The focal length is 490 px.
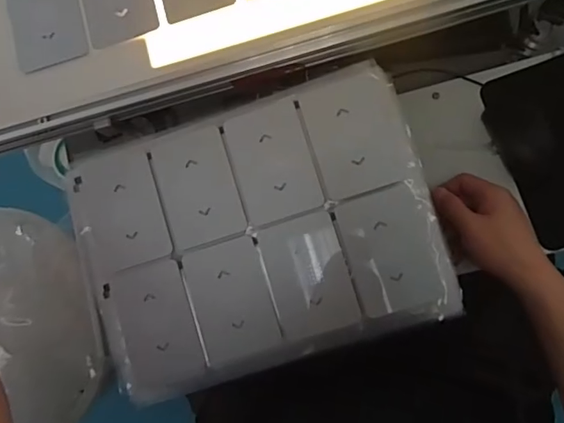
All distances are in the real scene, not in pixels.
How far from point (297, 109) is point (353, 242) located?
5.82 inches

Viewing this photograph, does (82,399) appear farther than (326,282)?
Yes

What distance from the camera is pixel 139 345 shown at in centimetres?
51.5

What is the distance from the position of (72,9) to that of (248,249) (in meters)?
0.319

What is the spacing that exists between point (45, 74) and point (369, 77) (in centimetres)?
34.7

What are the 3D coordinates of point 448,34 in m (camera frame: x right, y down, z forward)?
(0.213, -0.227, 0.629)

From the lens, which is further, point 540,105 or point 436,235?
point 540,105

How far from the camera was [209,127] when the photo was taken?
51.9 cm

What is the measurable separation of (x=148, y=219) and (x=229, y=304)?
125 millimetres

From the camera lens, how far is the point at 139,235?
1.717 feet

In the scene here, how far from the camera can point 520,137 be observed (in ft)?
1.936

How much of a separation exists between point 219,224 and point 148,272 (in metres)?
0.091

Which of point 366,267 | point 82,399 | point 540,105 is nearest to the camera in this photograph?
point 366,267

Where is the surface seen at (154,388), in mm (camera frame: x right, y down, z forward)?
(-131, 181, 511)

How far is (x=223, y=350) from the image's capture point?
504mm

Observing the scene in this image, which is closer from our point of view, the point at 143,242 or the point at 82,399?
the point at 143,242

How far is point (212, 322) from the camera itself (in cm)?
50.7

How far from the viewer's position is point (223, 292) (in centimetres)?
50.8

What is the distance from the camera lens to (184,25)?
499 mm

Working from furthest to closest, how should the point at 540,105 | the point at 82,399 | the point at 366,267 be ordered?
the point at 82,399
the point at 540,105
the point at 366,267

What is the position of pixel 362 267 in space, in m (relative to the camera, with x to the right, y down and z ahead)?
(0.079, 0.055, 0.490)

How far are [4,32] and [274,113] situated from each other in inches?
12.10

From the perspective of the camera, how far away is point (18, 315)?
27.50 inches
